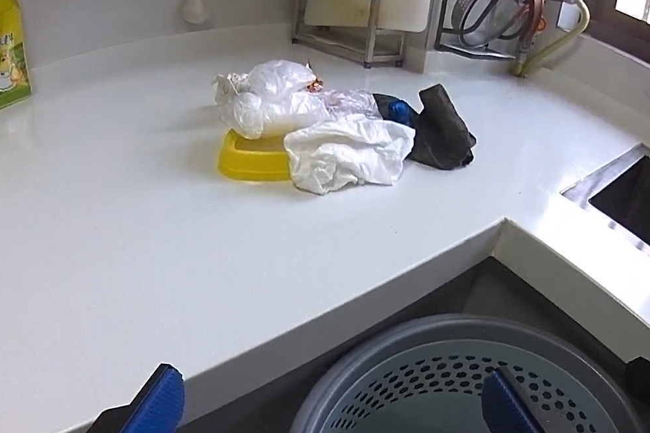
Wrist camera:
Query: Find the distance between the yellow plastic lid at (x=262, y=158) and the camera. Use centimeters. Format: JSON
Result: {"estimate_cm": 27.9}
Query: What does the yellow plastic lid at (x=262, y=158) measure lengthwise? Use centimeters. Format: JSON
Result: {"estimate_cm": 5.2}
